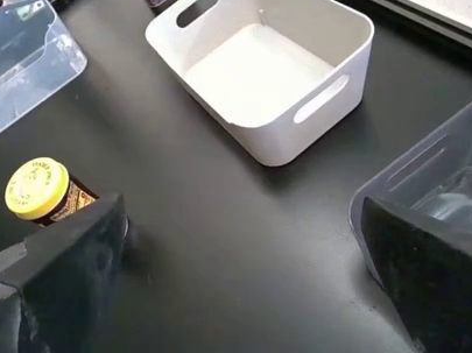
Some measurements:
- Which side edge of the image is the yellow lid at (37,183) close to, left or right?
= left
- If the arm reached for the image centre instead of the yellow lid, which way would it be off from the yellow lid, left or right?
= right
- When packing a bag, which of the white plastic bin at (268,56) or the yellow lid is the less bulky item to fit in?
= the yellow lid
